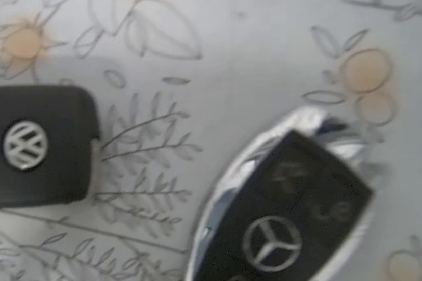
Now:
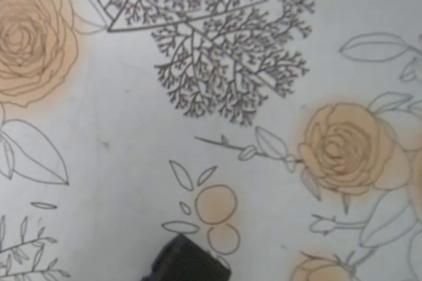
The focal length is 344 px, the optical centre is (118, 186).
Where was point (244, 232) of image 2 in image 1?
[401, 100]
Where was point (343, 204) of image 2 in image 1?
out of view
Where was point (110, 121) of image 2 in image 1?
out of view
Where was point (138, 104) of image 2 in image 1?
out of view
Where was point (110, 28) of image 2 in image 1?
out of view
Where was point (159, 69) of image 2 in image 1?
out of view
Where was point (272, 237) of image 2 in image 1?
out of view
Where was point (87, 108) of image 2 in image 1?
out of view
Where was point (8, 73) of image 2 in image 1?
out of view
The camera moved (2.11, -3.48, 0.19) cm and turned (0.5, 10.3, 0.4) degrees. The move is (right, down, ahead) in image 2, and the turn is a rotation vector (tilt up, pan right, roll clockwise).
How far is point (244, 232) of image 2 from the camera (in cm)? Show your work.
In image 1: (401, 100)
Lens distortion: small, but non-square pixels can throw off triangulation
Depth ≈ 10.5 cm
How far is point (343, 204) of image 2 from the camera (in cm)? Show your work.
In image 1: out of view, so can't triangulate
Depth ≈ 10.5 cm
